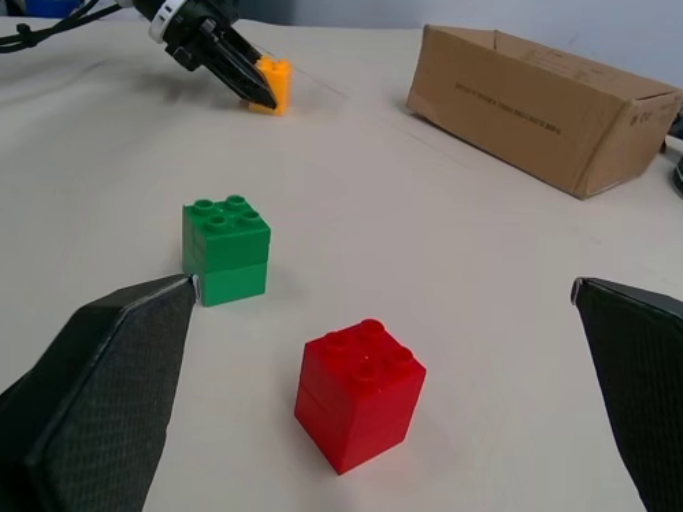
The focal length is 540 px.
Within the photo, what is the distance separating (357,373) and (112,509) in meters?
0.111

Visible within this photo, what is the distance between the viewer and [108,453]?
0.066 meters

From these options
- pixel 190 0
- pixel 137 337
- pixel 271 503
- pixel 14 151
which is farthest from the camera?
pixel 190 0

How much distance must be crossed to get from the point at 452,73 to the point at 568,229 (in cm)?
19.3

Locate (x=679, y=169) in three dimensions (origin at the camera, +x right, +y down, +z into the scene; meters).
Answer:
(0.310, -0.080, 0.485)

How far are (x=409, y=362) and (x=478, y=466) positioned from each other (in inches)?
1.88

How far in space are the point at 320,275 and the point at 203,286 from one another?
0.202ft

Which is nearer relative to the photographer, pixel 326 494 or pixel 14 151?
pixel 326 494

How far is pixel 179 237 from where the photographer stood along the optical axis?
285mm

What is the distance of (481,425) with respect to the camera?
206mm

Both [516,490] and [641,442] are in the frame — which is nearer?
[641,442]

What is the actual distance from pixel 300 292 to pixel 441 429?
0.313ft

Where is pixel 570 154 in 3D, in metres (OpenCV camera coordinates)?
(0.181, -0.081, 0.423)

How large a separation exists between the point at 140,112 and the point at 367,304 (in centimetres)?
26.9

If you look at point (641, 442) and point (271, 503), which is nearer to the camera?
point (641, 442)

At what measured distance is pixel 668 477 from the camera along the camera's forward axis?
7.0cm

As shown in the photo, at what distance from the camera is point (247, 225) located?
0.240 meters

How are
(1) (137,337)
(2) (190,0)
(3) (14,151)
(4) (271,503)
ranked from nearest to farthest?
(1) (137,337)
(4) (271,503)
(3) (14,151)
(2) (190,0)

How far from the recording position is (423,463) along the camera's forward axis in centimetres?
18.9

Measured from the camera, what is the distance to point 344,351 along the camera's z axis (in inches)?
7.17

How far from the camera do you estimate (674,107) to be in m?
0.457

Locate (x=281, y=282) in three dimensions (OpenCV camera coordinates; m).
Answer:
(-0.029, 0.013, 0.267)

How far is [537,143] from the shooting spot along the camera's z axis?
439 millimetres
